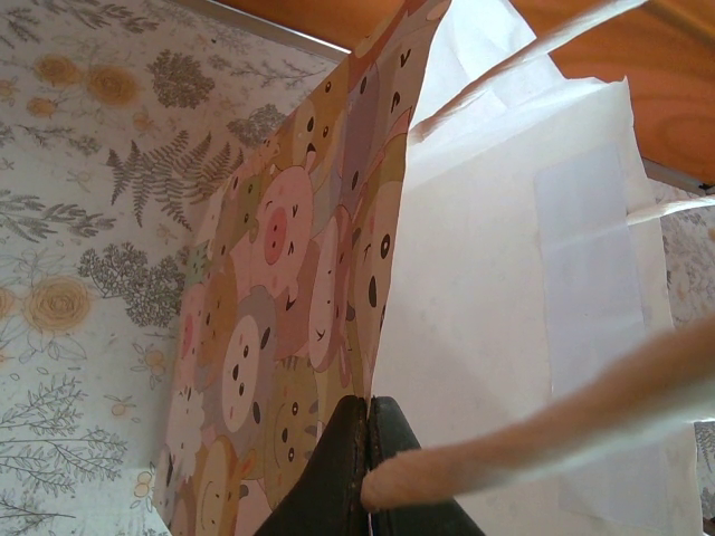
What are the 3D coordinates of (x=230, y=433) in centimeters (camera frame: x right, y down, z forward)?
(-3.6, 4.8, 12.4)

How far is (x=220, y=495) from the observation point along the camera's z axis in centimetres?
12.0

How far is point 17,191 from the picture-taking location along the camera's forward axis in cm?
32.4

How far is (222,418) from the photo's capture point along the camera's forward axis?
132mm

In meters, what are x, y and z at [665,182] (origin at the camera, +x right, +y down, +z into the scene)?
(0.529, -0.145, 0.743)

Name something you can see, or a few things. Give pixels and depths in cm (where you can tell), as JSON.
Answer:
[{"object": "paper bag", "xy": [492, 335], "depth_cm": 21.6}, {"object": "cord handle", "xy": [536, 430]}]

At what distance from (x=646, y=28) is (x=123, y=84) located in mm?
575

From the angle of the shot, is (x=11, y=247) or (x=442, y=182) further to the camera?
(x=11, y=247)

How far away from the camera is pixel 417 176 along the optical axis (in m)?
0.196

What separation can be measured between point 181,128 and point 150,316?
17.3 cm

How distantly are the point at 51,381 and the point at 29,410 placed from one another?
0.021m

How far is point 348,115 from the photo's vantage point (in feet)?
0.332

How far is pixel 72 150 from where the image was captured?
0.348 metres

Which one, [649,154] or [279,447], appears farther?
[649,154]

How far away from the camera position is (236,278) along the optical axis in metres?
0.145

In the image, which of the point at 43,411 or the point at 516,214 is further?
the point at 43,411

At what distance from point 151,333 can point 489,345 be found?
256 millimetres

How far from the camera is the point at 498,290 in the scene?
21.7 centimetres
